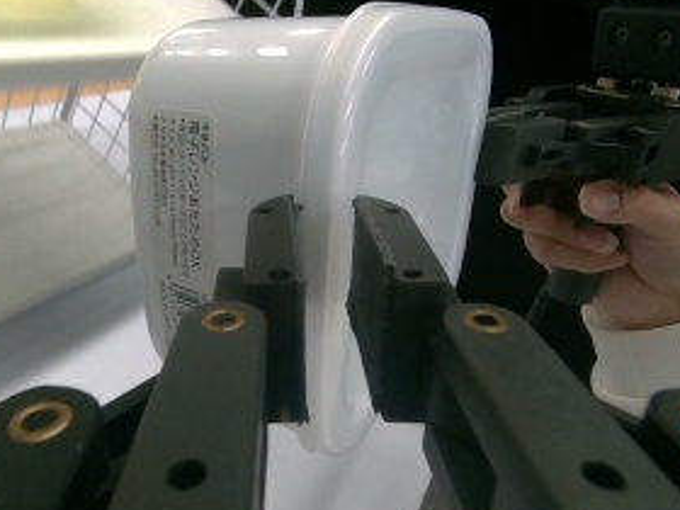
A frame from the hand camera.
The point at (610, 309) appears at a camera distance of 32 centimetres.
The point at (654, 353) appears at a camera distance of 32 centimetres.
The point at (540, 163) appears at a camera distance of 21 centimetres.
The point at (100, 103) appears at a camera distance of 50 centimetres.
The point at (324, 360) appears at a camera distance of 14 centimetres.
